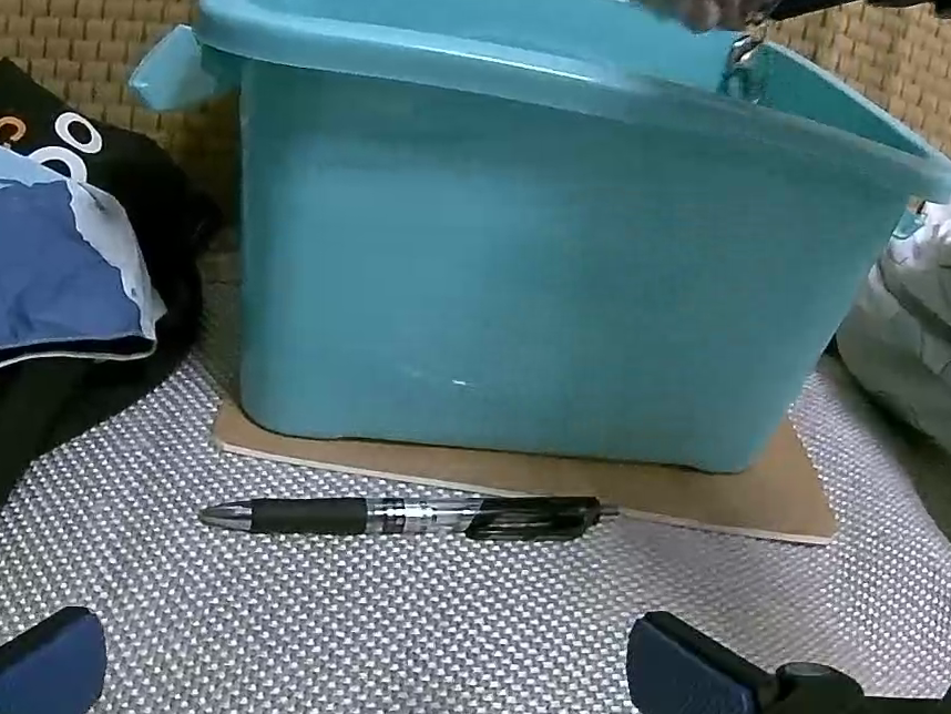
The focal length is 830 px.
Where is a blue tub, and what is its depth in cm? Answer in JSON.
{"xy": [553, 247], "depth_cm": 25.1}
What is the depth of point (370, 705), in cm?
22.2
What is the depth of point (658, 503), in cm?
30.6
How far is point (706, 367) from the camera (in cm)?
28.5
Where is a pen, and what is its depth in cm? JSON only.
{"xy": [411, 516], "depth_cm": 28.4}
